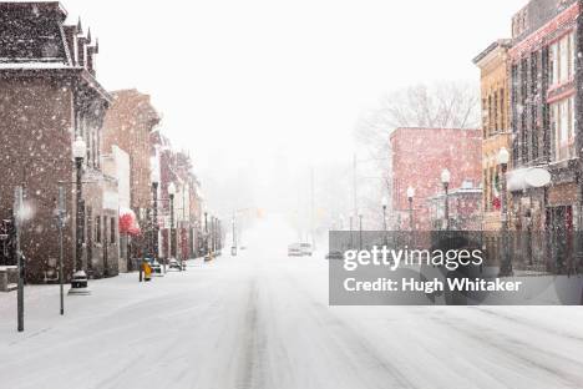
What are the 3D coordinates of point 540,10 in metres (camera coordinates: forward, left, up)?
(47.01, -11.05, 8.18)

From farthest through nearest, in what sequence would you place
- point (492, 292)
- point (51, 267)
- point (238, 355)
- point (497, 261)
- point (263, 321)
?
point (497, 261)
point (51, 267)
point (492, 292)
point (263, 321)
point (238, 355)

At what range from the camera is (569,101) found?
43.0 metres

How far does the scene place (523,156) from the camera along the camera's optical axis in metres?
50.3

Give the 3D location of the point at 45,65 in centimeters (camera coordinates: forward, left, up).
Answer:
(4140, 976, 512)

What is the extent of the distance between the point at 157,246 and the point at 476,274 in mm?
35947

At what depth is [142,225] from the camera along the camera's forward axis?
65402 millimetres

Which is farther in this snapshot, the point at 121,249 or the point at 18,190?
the point at 121,249

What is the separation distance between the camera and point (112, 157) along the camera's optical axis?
51.5m

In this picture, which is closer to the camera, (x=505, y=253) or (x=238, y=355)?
(x=238, y=355)

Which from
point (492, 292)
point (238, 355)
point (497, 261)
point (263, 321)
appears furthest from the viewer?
point (497, 261)

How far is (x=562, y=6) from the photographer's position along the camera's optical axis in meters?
43.4

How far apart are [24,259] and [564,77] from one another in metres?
23.1

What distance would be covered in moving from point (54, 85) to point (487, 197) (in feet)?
88.3

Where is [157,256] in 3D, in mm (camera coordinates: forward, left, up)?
(58594, 7486, -3448)

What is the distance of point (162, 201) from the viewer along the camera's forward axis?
7851cm

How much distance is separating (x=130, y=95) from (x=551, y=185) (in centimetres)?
3342

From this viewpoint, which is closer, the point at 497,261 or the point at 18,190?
the point at 18,190

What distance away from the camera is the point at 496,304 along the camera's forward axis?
1101 inches

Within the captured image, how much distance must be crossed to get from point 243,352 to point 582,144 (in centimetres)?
2836

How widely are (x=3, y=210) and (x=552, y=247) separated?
2205 cm

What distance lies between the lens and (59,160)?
135 ft

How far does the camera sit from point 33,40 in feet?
138
